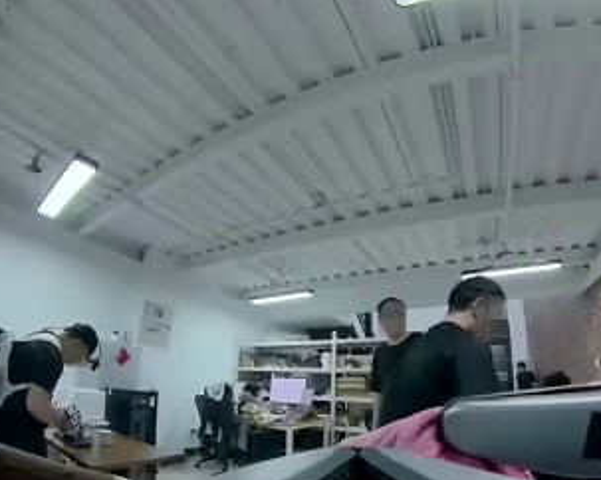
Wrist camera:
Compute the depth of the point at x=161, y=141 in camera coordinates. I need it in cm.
The point at x=161, y=141 sits about 235.1 cm away.
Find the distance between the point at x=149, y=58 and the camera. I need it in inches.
About 68.4 in from the camera.
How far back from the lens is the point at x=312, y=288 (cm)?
It's roughly 430.6 cm from the lens.
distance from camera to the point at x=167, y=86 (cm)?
The point at x=167, y=86 sits about 192.3 cm away.
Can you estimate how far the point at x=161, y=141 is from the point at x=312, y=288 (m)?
2.771 m or so.
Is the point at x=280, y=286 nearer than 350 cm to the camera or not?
no
